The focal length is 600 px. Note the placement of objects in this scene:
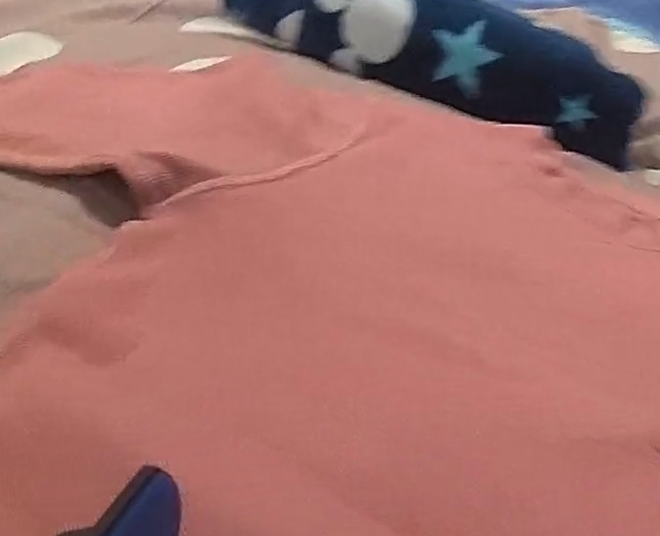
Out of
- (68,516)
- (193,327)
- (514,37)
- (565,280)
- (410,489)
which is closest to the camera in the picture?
(68,516)

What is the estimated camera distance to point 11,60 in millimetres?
422

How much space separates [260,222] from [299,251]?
0.075ft

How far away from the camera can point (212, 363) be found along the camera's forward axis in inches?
8.25

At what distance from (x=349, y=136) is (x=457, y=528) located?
0.22 m

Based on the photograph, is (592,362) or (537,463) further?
(592,362)

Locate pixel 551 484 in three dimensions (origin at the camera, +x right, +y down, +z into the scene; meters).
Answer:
(0.075, 0.075, 0.187)

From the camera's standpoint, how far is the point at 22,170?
0.931ft

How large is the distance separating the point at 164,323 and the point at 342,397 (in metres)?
0.07

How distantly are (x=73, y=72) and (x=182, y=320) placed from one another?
0.26 meters

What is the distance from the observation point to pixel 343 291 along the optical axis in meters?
0.24

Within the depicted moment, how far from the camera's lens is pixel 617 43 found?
631 mm

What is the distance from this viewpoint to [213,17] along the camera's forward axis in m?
0.55

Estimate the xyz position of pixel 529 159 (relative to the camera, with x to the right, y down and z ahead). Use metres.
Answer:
(0.116, -0.065, 0.338)

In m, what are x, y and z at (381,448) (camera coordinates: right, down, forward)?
(0.016, 0.059, 0.192)

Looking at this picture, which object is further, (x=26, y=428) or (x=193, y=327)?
(x=193, y=327)

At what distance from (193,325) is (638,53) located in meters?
0.63

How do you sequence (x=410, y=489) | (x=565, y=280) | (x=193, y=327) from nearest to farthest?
1. (x=410, y=489)
2. (x=193, y=327)
3. (x=565, y=280)

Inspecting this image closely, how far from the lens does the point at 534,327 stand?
24.4 centimetres

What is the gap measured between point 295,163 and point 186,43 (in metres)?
0.24

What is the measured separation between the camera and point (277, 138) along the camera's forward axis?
1.016 ft

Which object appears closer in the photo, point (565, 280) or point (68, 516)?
point (68, 516)

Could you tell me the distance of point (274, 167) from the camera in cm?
29.3
